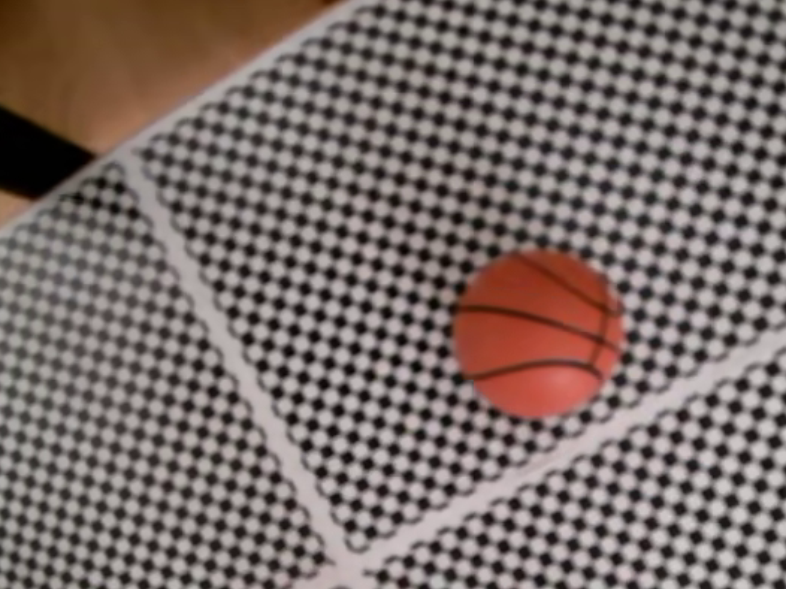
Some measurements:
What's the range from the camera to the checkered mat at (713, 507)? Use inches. 9.0 in
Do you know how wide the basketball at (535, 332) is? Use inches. 2.3 in
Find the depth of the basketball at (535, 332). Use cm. 16.9 cm
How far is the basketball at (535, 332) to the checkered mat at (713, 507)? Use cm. 12.8 cm
